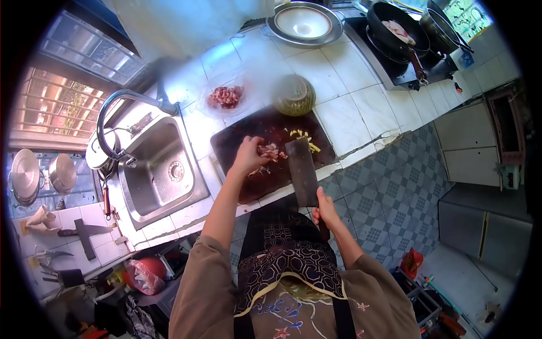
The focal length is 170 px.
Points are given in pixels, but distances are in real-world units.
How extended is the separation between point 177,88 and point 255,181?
0.520 meters

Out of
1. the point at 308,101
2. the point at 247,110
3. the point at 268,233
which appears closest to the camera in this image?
the point at 308,101

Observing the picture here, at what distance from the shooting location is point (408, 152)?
1196 millimetres

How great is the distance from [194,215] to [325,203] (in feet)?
1.532

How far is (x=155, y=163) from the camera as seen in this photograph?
81.0 centimetres

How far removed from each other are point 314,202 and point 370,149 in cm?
28.2

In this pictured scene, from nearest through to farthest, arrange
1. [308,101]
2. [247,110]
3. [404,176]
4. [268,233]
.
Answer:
[308,101] < [247,110] < [268,233] < [404,176]

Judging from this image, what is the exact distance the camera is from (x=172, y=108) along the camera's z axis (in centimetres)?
54.4

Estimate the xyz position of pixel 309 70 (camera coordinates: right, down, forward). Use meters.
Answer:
(0.130, -0.380, 0.548)

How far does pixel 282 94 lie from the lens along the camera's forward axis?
19.65 inches

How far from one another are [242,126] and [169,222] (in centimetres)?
49.0

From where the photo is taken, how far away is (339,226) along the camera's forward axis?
426mm

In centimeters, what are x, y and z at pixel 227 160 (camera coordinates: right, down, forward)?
(-15.5, -4.6, 56.0)

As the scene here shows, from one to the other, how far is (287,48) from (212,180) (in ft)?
1.893

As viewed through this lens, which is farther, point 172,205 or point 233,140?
point 172,205

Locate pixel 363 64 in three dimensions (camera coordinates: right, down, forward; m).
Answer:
(0.354, -0.438, 0.523)

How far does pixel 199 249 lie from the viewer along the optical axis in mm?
321

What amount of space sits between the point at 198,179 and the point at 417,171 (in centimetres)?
174.8

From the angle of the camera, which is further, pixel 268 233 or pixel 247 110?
pixel 268 233

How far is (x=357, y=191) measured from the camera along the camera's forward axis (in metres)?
1.276

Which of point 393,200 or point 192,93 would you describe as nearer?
point 192,93

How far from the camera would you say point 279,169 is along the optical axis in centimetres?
54.6

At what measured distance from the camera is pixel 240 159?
441 mm
